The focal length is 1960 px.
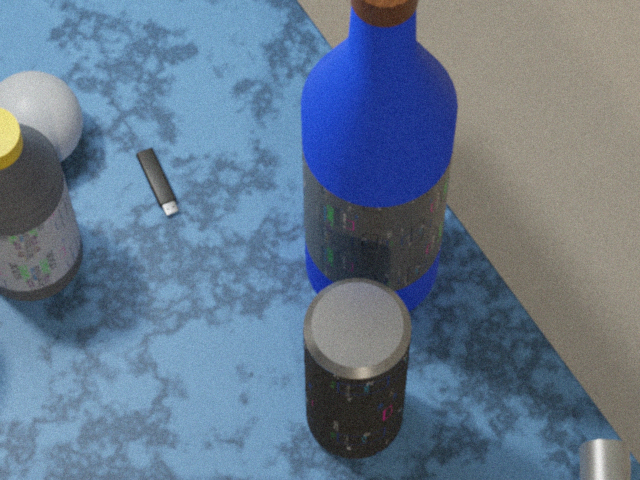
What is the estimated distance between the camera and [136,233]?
1.124 meters

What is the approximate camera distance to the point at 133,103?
1.159 meters

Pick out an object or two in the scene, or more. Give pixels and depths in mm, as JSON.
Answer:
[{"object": "can", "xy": [356, 367], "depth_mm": 947}, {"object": "plug", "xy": [157, 181], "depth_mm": 1132}]

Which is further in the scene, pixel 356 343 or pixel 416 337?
pixel 416 337

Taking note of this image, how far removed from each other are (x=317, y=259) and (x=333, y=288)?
98 mm

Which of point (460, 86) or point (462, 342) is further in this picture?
point (460, 86)

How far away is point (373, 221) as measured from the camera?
97.9 cm

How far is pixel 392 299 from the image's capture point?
961mm

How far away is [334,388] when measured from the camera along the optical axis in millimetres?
968

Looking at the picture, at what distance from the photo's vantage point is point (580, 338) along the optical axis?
175.4cm

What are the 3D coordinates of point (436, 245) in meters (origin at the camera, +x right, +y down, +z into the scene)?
(0.063, 0.003, 1.054)

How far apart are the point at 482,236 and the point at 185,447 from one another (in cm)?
76.7

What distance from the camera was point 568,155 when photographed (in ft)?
6.003

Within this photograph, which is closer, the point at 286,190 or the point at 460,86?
the point at 286,190

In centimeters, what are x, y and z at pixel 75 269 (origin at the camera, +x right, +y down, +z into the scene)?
(-13.8, 1.7, 110.8)

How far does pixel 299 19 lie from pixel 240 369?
0.227 metres

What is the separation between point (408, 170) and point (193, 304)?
218 millimetres

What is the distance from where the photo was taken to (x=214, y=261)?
1117 mm
